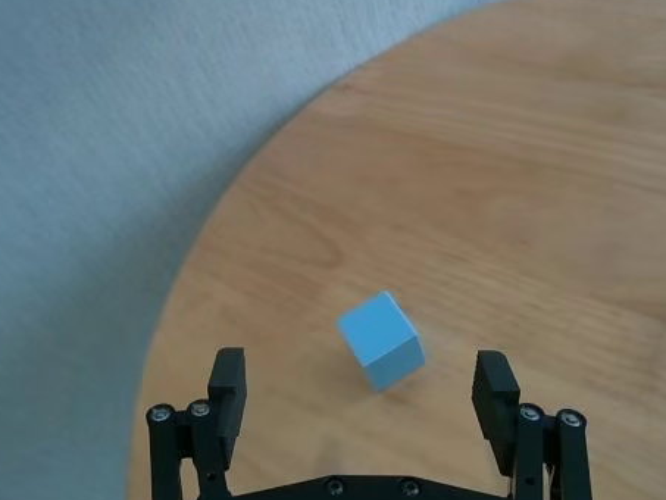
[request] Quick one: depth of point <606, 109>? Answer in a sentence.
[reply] Point <606, 109> sits about 357 mm away.
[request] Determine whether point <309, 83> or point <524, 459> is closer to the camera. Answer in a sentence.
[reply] Pretty sure it's point <524, 459>.
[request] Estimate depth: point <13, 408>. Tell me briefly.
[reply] Approximately 513 mm.
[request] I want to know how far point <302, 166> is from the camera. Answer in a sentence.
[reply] It's about 401 mm away.
